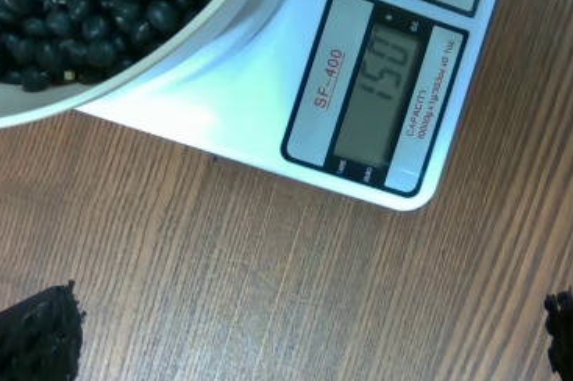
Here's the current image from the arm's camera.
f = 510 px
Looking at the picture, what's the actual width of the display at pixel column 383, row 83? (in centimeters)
2.0 cm
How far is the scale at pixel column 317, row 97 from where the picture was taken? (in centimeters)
18.8 cm
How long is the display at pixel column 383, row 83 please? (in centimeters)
5.1 cm
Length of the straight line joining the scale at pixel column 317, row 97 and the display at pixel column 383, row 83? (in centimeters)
2.5 cm
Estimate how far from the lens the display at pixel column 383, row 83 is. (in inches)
7.5 in
